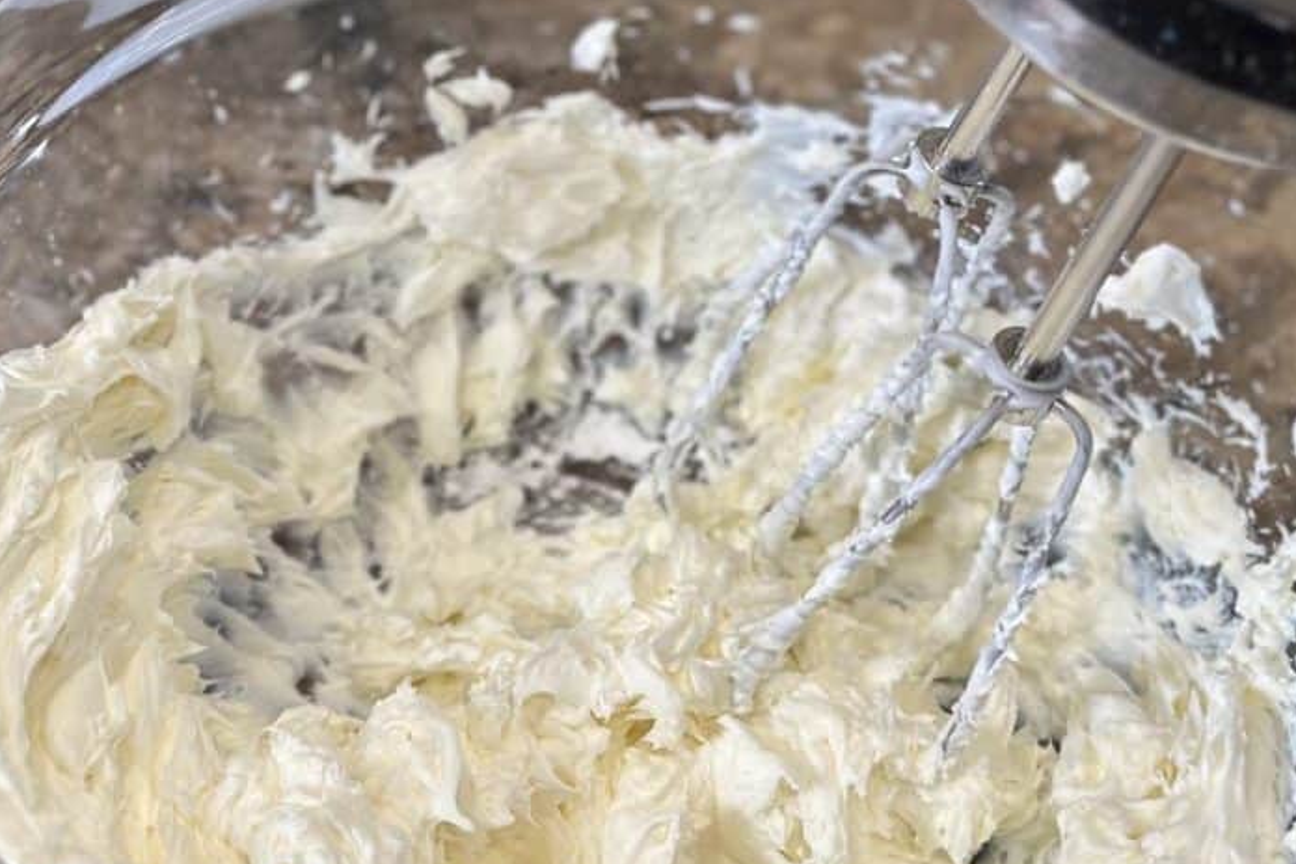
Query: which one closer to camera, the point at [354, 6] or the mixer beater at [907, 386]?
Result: The mixer beater at [907, 386].
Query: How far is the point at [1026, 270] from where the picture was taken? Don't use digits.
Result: Sixty-one centimetres.
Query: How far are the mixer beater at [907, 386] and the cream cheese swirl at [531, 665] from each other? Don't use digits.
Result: Eight centimetres.
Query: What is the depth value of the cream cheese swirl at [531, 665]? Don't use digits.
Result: Fifty-six centimetres.
